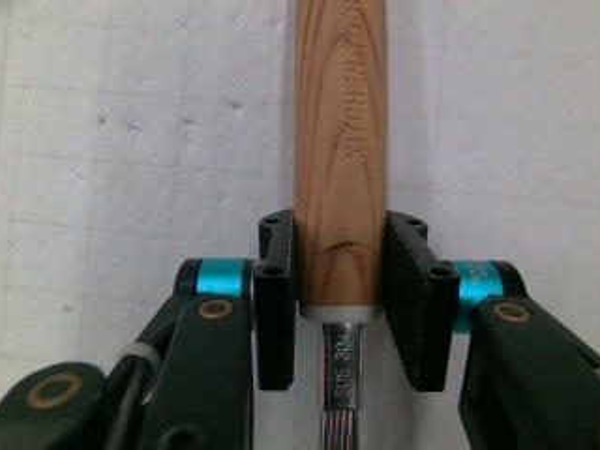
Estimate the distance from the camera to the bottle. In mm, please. No bottle in view
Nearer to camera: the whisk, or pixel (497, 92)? The whisk
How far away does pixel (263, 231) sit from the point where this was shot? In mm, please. 88 mm
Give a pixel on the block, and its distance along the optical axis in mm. Not in the image
